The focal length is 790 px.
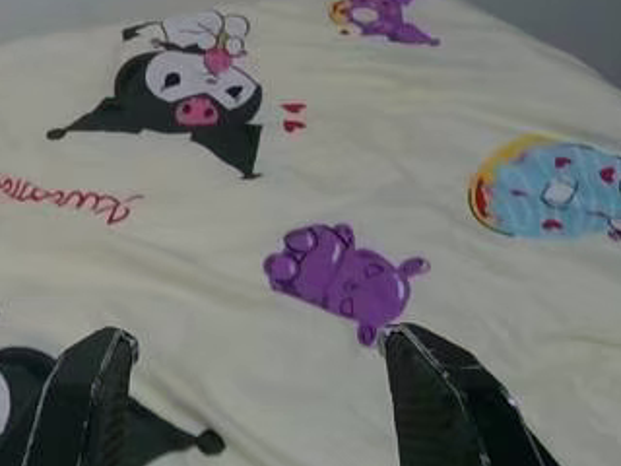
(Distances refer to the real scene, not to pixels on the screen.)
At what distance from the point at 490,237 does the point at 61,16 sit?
520mm

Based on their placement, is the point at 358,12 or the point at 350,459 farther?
the point at 358,12

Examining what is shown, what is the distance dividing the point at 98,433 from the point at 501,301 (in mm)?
529

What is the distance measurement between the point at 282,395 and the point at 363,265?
0.14 meters

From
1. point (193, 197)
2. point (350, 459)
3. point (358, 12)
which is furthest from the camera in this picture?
point (358, 12)

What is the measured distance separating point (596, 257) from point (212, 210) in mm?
298

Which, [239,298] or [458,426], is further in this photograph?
[239,298]

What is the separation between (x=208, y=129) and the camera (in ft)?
2.49

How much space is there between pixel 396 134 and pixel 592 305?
0.796 feet

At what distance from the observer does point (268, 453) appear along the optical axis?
1.595 ft

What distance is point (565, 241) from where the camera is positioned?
2.072ft

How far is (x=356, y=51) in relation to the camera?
84.6 cm

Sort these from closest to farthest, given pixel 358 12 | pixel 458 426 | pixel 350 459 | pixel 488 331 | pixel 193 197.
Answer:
pixel 458 426, pixel 350 459, pixel 488 331, pixel 193 197, pixel 358 12

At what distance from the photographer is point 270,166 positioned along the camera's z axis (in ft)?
2.35

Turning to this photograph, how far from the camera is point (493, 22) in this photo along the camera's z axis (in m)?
0.87

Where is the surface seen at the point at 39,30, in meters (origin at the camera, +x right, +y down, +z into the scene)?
(-0.298, -0.223, 0.842)

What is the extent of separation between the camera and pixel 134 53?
825 millimetres

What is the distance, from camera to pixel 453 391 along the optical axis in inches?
3.64

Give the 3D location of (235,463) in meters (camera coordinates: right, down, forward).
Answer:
(-0.046, 0.139, 0.481)

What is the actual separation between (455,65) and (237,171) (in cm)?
26.3

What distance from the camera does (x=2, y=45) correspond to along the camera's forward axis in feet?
2.71

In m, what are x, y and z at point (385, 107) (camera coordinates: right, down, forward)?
(0.069, -0.120, 0.778)
